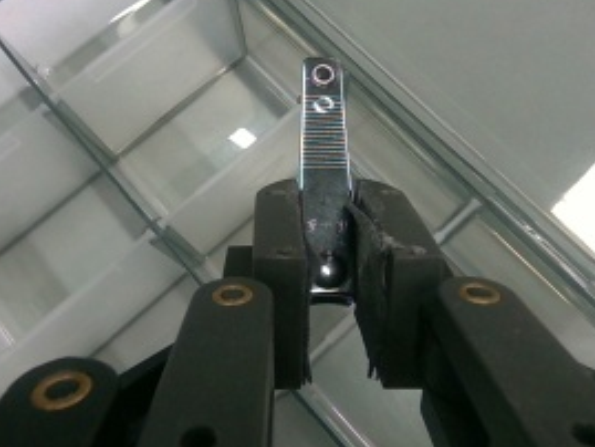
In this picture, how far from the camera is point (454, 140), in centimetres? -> 16 cm.
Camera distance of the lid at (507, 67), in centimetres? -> 17 cm.
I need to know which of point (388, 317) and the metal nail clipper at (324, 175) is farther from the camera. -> The metal nail clipper at (324, 175).
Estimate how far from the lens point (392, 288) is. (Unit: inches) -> 3 in.
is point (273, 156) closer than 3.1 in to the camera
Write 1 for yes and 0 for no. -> 0
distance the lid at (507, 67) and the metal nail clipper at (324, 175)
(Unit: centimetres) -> 10 cm.
